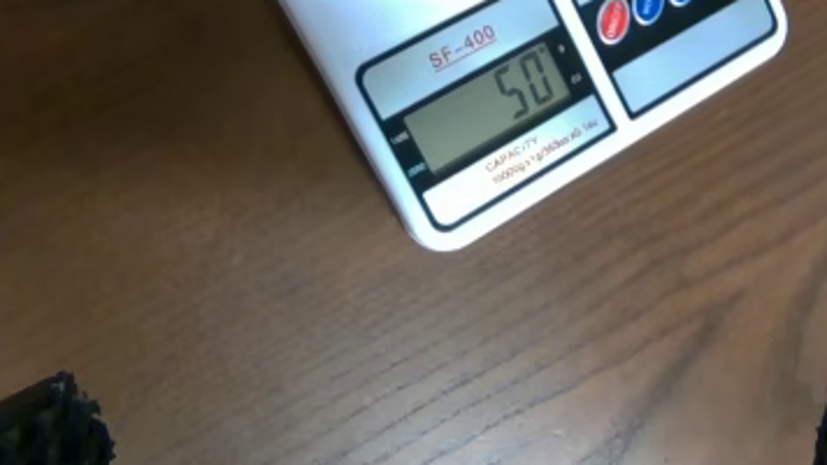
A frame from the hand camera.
Q: How far away along the pointing direction is the scale at <523, 22> from the gripper fingertips?
A) 15.7 centimeters
B) 32.9 centimeters
C) 7.5 centimeters
D) 68.9 centimeters
A: A
Q: How far away along the pointing direction is the display at <514, 94> from the gripper fingertips?
A) 6.9 centimeters
B) 14.6 centimeters
A: B
Q: left/right + up/down from the tool axis to the scale at <523, 22>
A: 1.8 centimeters right / 1.0 centimeters up
Q: Right or left: which way to slide the gripper toward the display at <514, 94>?
A) right
B) left
A: A
